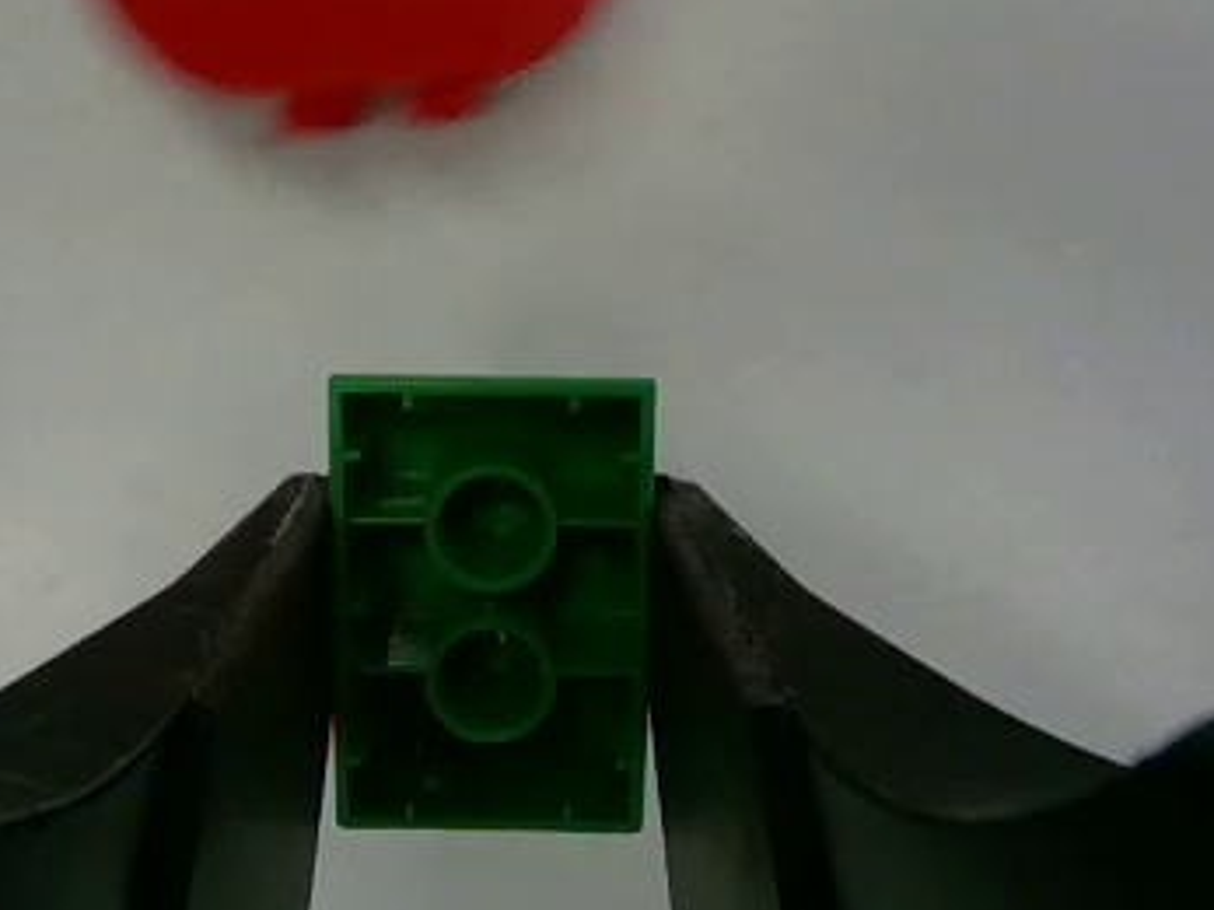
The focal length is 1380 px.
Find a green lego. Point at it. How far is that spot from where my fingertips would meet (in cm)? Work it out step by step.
Where the fingertips would meet: at (488, 510), depth: about 14.9 cm
Green lego: at (488, 498), depth: about 13.9 cm
Forward = object depth - fingertip depth = 13.9 - 14.9 = -1.0 cm
Right of the fingertips: about 0.0 cm
Down from the fingertips: about -0.2 cm
Distance = sqrt(forward^2 + right^2 + down^2) = sqrt((-1.0)^2 + 0.0^2 + (-0.2)^2) = 1.0 cm
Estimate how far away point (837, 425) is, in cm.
18.8
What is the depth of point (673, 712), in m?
0.116
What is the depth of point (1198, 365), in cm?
18.6
